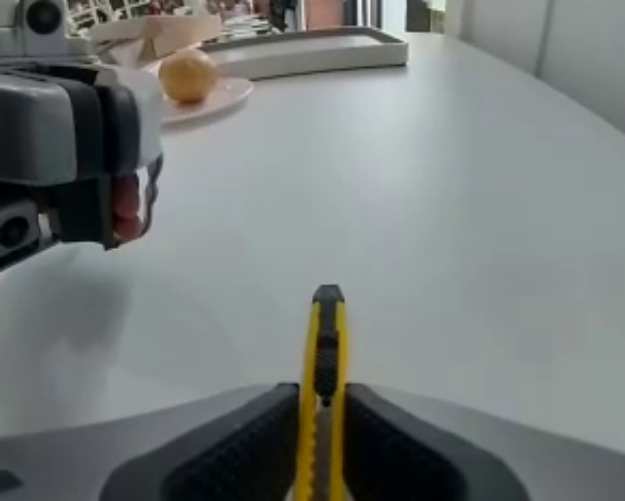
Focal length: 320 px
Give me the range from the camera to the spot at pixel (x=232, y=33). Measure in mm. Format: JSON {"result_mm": 3178}
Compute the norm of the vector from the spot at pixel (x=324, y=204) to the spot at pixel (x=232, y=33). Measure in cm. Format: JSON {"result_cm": 397.0}
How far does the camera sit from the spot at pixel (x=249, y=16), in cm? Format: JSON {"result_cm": 341.5}
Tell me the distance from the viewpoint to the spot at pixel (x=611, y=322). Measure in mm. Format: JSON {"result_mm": 124}
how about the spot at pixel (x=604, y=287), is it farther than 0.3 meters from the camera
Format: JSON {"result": false}
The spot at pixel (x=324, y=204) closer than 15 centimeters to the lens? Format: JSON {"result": false}
